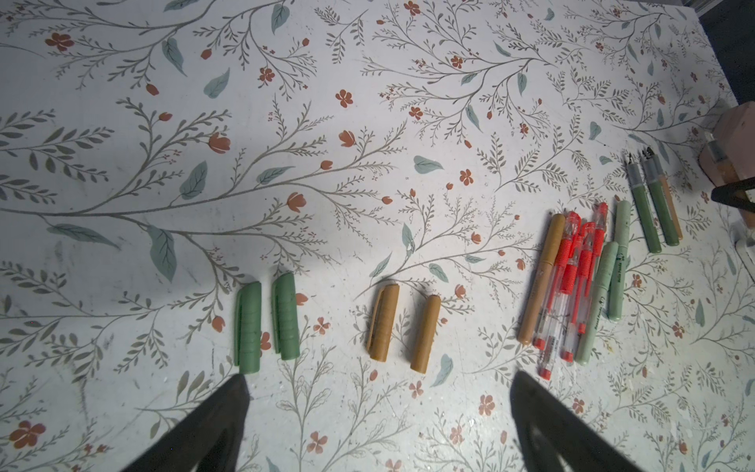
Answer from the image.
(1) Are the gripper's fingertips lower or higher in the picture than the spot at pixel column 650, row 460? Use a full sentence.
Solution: The gripper's fingertips are higher in the picture.
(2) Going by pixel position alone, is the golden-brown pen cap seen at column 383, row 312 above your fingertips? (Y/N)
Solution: Y.
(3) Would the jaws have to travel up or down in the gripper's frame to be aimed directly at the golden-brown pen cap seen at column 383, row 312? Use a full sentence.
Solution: In the end effector's frame, pointing straight at the golden-brown pen cap seen at column 383, row 312 requires the gripper to move down.
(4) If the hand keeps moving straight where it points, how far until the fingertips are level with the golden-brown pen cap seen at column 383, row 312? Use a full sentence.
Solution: The remaining forward travel before the fingers are even with the golden-brown pen cap seen at column 383, row 312 is 4.0 inches.
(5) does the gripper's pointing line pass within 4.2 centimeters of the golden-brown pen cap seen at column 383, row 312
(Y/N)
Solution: N
